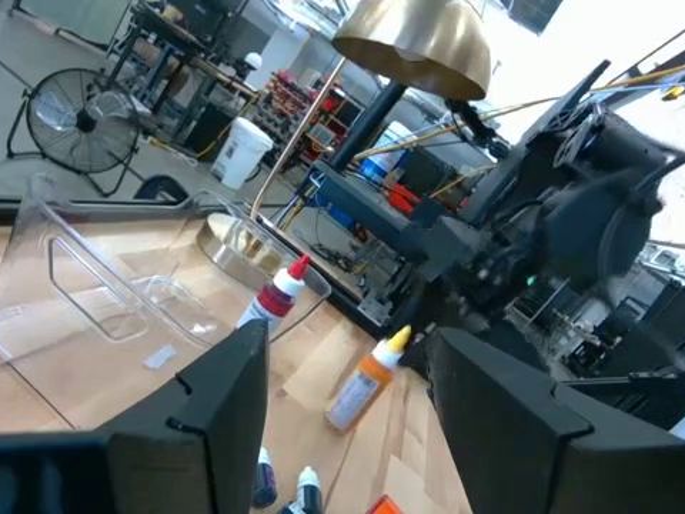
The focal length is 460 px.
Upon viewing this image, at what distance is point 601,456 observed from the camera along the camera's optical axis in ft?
0.186

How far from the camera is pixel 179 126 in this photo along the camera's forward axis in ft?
9.951

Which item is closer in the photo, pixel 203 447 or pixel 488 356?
pixel 203 447

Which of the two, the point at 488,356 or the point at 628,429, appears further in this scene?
the point at 488,356

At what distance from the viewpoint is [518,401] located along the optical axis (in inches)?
2.84

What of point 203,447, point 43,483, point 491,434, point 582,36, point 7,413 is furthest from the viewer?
point 582,36

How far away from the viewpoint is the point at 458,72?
0.499m

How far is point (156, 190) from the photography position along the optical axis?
0.557 meters

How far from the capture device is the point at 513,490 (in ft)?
0.238

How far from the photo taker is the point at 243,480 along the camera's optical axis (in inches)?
3.06

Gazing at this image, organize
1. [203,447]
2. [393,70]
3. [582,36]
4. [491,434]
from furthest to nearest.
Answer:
[582,36] → [393,70] → [491,434] → [203,447]

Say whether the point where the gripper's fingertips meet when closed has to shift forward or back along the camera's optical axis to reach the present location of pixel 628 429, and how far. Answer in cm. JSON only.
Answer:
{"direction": "back", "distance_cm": 4.6}

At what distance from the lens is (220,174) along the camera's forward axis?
3110 mm

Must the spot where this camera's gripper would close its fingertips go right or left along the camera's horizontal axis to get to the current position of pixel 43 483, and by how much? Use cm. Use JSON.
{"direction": "left", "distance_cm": 2.5}

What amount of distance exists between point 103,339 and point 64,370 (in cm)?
3.2

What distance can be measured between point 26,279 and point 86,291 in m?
0.037

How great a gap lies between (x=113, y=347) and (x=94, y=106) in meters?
1.789

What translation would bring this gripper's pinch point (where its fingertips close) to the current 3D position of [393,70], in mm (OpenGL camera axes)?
(56, 239, -439)

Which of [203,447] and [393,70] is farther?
[393,70]

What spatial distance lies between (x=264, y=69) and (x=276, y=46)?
7.34 inches

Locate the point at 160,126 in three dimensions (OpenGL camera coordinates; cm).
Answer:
(-122.8, 87.9, -303.7)

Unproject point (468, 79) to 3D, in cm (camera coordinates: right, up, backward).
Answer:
(13.6, 19.2, -51.0)

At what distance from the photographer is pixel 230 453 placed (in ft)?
0.219

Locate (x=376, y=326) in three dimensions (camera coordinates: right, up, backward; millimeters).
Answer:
(47, -101, -677)

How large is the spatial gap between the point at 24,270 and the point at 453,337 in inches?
10.99

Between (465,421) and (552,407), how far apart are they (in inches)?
0.87

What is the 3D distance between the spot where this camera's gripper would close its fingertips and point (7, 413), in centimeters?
22.7
